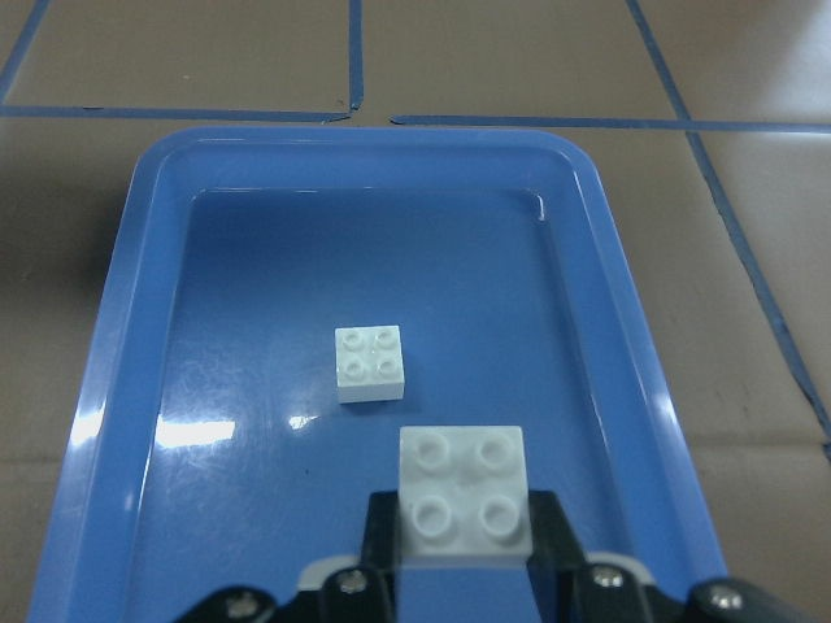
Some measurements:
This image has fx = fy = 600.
The real width of the white block near (462,480) is roughly 3 cm.
Measured from the camera, the farther of the blue tray near (221,467) and the white block near (462,480) is the blue tray.
The segment joining the blue tray near (221,467) and the white block near (462,480) has a length of 17 cm.
